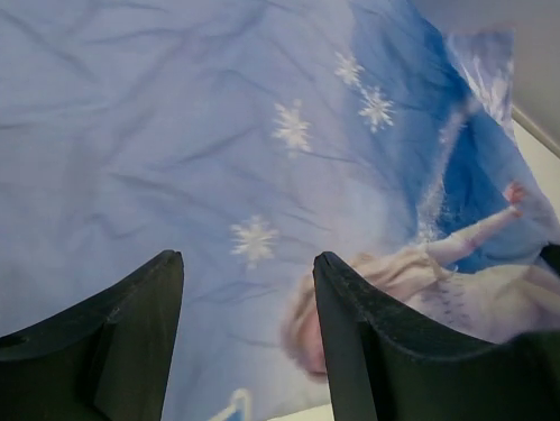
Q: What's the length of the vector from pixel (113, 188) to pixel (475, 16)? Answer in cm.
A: My estimate is 45cm.
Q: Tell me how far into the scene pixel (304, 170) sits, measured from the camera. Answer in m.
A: The depth is 0.34m.
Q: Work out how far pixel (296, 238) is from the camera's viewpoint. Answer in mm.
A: I'd estimate 321mm.
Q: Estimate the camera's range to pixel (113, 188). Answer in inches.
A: Maybe 10in.
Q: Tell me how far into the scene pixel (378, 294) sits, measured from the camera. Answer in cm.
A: 10cm from the camera.
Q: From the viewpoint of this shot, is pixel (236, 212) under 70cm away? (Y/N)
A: Y.
